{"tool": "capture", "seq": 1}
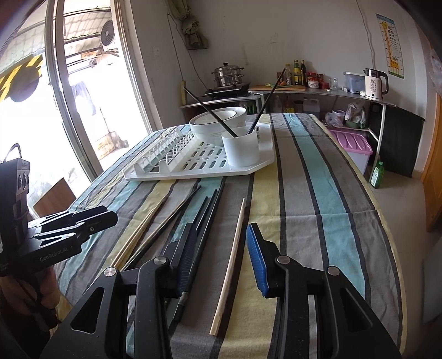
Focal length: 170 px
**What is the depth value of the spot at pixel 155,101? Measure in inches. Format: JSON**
{"result_in": 46.3}

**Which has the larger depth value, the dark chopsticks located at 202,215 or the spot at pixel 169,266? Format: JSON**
{"result": "dark chopsticks located at 202,215"}

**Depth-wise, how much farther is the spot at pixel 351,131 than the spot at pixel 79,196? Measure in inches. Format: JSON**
{"result_in": 29.2}

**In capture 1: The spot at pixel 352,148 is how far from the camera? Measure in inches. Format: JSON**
{"result_in": 38.7}

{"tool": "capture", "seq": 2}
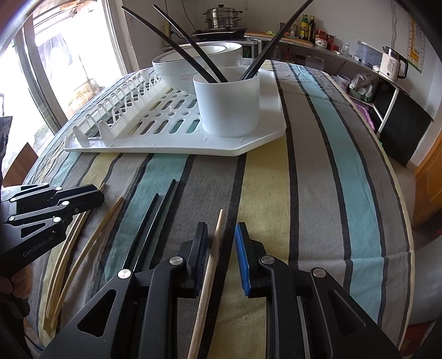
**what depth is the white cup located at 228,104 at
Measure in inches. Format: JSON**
{"result_in": 5.5}

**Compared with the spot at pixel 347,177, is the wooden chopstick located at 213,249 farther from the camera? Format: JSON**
{"result": false}

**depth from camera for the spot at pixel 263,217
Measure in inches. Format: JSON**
{"result_in": 5.2}

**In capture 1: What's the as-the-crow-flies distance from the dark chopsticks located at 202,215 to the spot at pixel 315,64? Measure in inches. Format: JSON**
{"result_in": 65.5}

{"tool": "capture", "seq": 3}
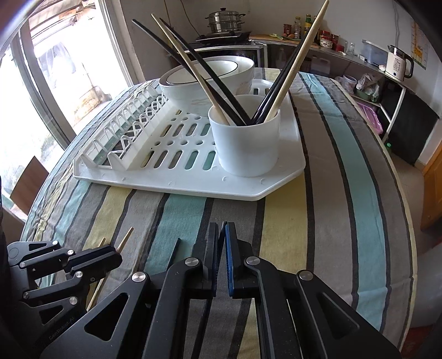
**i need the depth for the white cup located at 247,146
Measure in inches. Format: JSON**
{"result_in": 5.5}

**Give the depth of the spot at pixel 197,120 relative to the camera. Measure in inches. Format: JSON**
{"result_in": 10.2}

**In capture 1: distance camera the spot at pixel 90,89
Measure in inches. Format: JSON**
{"result_in": 72.8}

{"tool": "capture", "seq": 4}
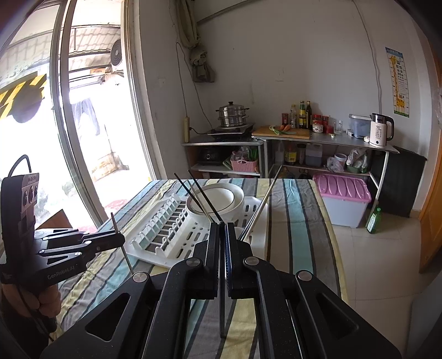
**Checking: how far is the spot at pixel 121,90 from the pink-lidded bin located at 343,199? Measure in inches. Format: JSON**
{"result_in": 128.7}

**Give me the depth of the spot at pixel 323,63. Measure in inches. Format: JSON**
{"result_in": 39.4}

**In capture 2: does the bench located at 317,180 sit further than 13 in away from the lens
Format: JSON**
{"result": false}

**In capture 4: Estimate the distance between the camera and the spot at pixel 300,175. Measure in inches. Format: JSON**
{"result_in": 60.7}

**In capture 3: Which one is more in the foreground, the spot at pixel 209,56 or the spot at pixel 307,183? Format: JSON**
{"result": "spot at pixel 307,183"}

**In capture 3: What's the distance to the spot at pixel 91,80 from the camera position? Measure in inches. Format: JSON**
{"result_in": 87.4}

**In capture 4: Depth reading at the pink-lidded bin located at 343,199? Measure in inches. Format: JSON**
{"result_in": 40.7}

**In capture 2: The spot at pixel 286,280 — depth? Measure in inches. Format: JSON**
{"result_in": 2.4}

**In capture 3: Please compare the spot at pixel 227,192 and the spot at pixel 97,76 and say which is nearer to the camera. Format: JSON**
{"result": "spot at pixel 227,192"}

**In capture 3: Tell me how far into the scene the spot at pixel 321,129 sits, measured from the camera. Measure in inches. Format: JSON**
{"result_in": 8.6}

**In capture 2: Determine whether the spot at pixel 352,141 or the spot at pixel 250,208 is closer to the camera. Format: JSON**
{"result": "spot at pixel 250,208"}

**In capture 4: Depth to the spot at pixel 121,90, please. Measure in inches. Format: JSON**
{"result_in": 85.3}

